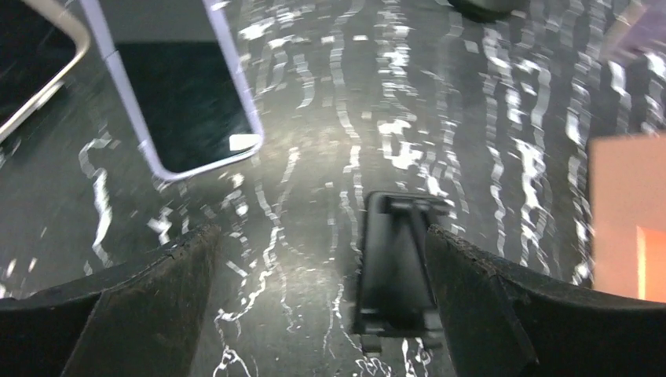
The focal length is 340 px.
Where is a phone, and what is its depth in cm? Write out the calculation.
Pixel: (165, 41)
Opposite edges: (120, 95), (237, 54)
Size in pixels = sqrt((237 - 120)^2 + (95 - 54)^2) = 124 px
Actual size ≈ 8.2 cm
Depth = focal length * actual size / size in pixels = 340 * 8.2 / 124 = 22.5 cm
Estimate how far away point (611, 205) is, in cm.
31.6
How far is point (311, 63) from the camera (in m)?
0.262
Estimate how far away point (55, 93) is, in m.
0.222
